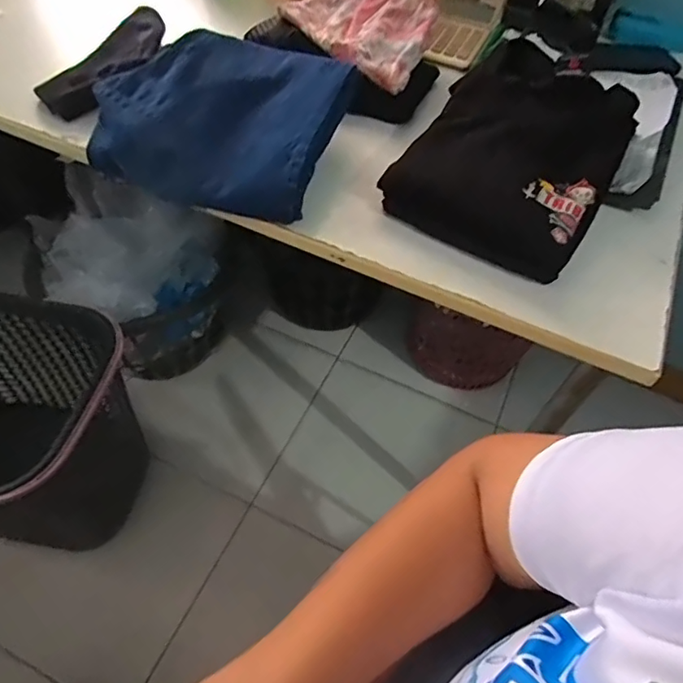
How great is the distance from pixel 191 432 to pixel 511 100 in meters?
0.833

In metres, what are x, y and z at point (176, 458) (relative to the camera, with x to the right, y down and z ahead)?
(-0.324, 0.228, 1.047)

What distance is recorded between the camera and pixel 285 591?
938 mm

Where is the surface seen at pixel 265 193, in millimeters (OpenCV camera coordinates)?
(-74, -144, 523)

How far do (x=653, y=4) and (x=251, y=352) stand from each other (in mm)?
1051

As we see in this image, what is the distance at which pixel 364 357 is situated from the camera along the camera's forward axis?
4.123ft

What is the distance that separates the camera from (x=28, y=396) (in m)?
1.103

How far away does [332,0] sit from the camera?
69.4 centimetres

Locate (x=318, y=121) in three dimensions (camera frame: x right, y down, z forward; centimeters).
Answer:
(-2.3, -22.1, 53.6)

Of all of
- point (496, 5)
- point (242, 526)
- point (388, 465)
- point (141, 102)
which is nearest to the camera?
point (141, 102)

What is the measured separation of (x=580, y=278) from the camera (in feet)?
1.734

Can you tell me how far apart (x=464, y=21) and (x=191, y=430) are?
2.857 feet

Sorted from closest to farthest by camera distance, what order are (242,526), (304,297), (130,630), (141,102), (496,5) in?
(141,102)
(496,5)
(130,630)
(242,526)
(304,297)

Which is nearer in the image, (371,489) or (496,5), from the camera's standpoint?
(496,5)

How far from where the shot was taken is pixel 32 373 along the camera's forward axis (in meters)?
1.033

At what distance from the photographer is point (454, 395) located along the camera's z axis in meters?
1.201

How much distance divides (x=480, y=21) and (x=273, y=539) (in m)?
0.933

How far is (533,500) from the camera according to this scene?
11.61 inches

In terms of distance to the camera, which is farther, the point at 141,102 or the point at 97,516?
the point at 97,516

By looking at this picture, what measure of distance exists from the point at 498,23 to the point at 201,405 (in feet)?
2.864

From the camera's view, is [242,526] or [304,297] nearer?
[242,526]

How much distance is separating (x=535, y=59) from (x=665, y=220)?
0.735 ft

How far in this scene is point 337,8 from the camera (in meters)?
0.686
